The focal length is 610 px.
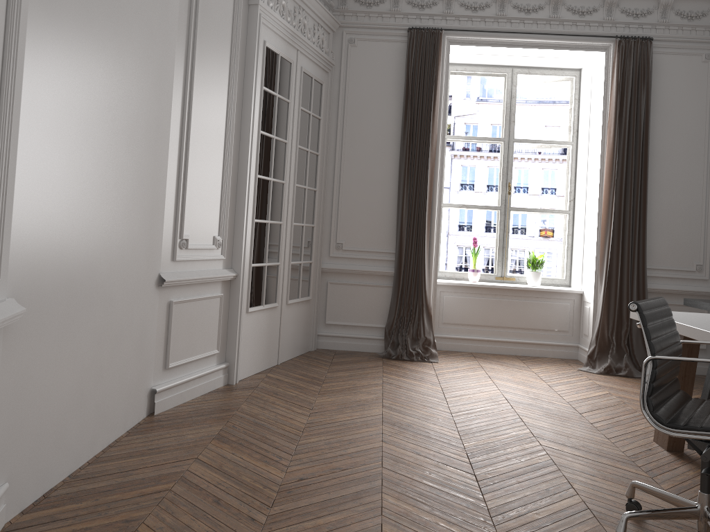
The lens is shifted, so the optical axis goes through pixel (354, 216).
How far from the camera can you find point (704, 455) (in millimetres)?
2158

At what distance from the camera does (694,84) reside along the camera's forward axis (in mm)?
5823

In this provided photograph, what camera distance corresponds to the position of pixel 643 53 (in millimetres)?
5747

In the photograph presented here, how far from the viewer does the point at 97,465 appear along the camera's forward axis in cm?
277

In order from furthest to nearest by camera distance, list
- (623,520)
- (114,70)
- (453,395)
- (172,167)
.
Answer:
(453,395) → (172,167) → (114,70) → (623,520)

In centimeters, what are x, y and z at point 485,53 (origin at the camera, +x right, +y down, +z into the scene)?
(133, -166, 625)

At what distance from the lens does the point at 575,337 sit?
6137 millimetres

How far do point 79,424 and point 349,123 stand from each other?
3908 millimetres

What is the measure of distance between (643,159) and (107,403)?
4.96m

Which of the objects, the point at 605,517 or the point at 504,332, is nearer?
the point at 605,517

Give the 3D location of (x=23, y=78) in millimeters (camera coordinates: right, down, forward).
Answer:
(-1163, -483, 2148)

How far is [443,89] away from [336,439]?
3.67 meters

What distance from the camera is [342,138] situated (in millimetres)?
5948

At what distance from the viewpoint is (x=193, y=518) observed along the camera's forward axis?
2.32 m

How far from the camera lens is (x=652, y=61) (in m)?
5.85

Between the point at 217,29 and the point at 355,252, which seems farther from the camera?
the point at 355,252

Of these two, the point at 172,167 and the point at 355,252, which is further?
the point at 355,252

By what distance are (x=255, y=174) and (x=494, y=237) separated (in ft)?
18.5

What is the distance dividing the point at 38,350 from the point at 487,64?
541 cm

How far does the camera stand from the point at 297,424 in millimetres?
3531

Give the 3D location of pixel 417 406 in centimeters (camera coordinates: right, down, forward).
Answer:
(41, 126, 406)

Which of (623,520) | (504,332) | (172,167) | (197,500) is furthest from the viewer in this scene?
(504,332)

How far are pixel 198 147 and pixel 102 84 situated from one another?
1190 millimetres
